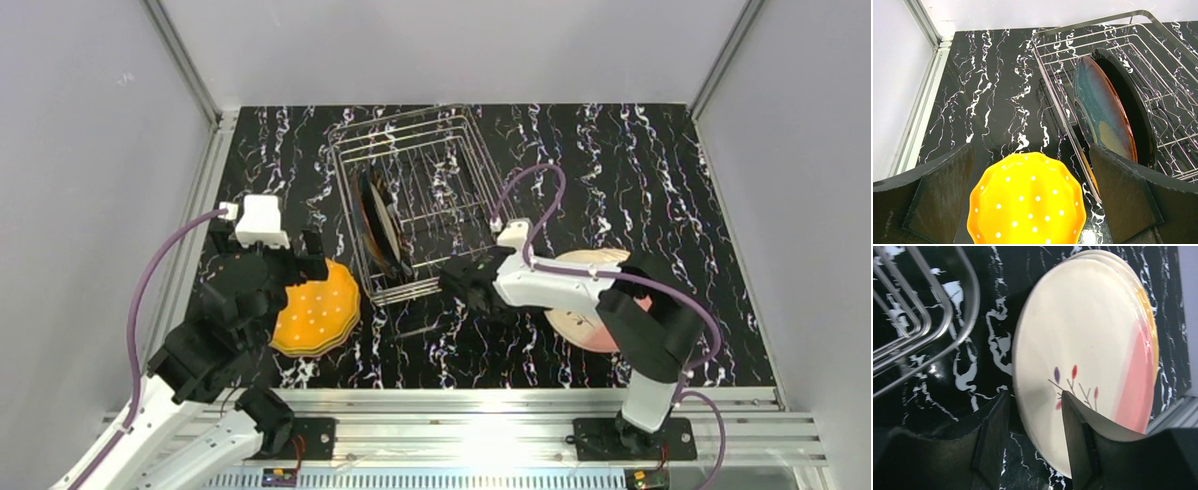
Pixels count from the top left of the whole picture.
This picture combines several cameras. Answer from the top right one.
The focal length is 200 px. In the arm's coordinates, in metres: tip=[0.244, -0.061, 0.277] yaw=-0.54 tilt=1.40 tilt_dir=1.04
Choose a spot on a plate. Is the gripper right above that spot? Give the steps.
Plate: pixel (1028, 203)
Going straight down, the gripper lands at: (1040, 201)
Error right in the image ≈ -0.020 m
Error up in the image ≈ -0.003 m
Image right, in the arm's axes = (cos(yaw), sin(yaw)) = (cos(-0.54), sin(-0.54)) = (0.858, -0.514)
Image up, in the arm's axes = (-sin(yaw), cos(yaw)) = (0.514, 0.858)
Move = error right * image right + error up * image up = -0.020 * (0.858, -0.514) + (-0.003) * (0.514, 0.858) = (-0.019, 0.008) m
Goal = tip + move = (0.244, -0.061) + (-0.019, 0.008) = (0.225, -0.053) m
Distance to move = sqrt((-0.019)^2 + 0.008^2) = 0.021 m
Lined up (within 0.02 m)? 0.021 >= 0.02, so no
